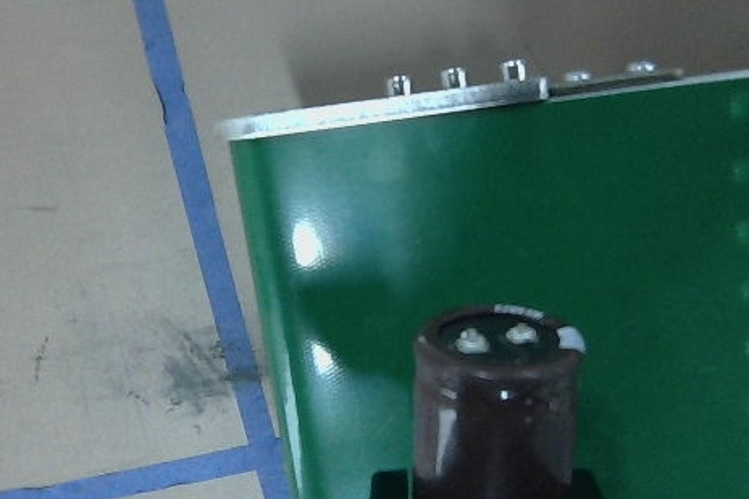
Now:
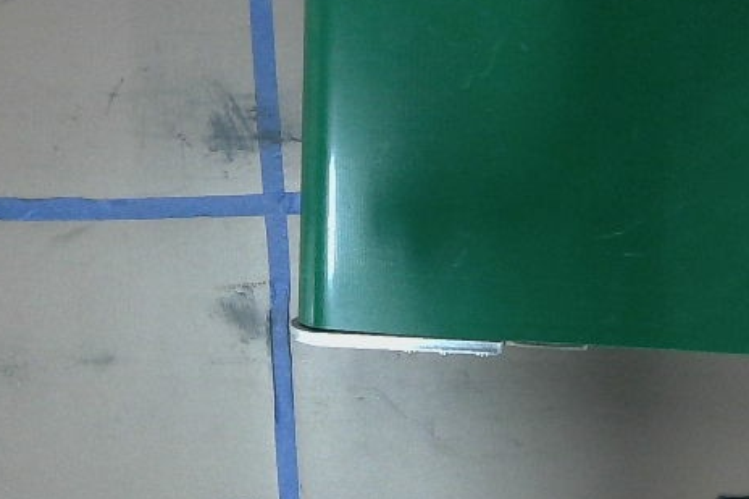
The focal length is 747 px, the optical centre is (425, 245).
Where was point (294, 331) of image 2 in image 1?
out of view
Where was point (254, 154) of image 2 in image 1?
[228, 398]
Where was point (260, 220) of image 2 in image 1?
[251, 476]
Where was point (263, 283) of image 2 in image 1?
out of view
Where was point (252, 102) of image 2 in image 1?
[214, 336]
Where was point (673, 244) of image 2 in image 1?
out of view
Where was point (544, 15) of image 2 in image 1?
[579, 215]
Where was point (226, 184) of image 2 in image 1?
[201, 441]
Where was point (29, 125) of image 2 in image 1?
out of view
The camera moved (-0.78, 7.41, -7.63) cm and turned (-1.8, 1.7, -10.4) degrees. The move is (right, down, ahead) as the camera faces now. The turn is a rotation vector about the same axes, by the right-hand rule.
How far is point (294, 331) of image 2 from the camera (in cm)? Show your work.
In image 1: out of view, so can't triangulate
Depth ≈ 28.8 cm
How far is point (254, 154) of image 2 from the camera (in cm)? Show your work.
In image 1: (228, 398)
Lens distortion: small
Without the rotation = (228, 398) rotated by (1.8, -1.7, 10.4) degrees = (183, 335)
Disparity in y = 335 - 154 = 181 px
Pixels from centre = 335 - 245 = 90 px
Depth = (focal length × move down - pixels from centre × move ahead) / disparity = (747 × 7.41 - 90 × (-7.63)) / 181 = (5535.27 - (-686.7)) / 181 = 6221.97 / 181 = 34.4 cm
